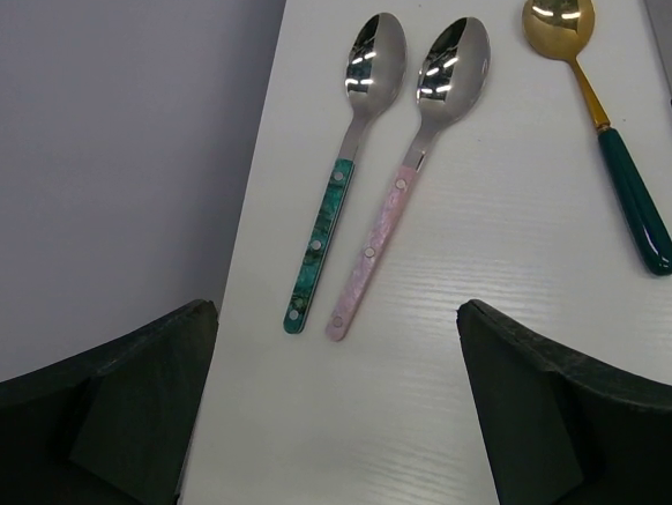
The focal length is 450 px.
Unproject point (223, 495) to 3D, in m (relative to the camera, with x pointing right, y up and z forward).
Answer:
(-0.070, -0.152, 0.282)

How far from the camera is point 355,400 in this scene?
0.878 ft

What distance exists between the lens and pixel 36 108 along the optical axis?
33.7 cm

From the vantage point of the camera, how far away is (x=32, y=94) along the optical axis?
34.1cm

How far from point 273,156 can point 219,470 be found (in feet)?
0.69

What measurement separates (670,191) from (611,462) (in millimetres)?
234

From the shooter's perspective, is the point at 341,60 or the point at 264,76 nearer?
the point at 341,60

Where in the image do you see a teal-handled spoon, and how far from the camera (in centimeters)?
(326, 221), 28.8 centimeters

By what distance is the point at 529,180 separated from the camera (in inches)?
10.29

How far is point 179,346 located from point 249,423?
0.18 metres

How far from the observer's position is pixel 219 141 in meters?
0.34

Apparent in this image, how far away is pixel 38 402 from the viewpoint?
0.07 metres

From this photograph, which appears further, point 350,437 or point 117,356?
point 350,437

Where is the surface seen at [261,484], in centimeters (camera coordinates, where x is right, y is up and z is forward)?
(-4.6, -14.2, 27.5)

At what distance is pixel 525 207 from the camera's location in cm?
25.9

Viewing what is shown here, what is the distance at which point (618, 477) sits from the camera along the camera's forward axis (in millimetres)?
59

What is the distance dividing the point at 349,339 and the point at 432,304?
0.06 metres

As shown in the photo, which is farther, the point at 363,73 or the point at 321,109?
the point at 321,109
